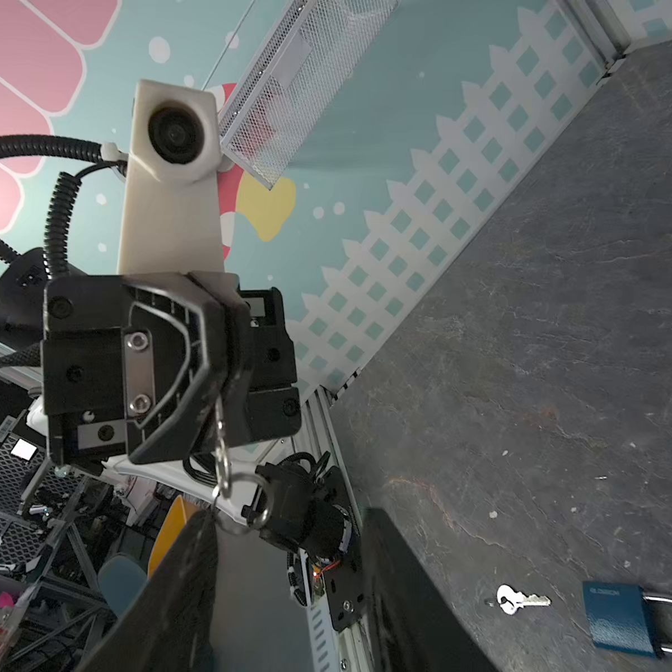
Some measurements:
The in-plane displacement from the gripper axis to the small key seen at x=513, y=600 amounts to 19.3 centimetres to the right and 25.4 centimetres down.
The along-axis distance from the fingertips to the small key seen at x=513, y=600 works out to 12.2 centimetres.
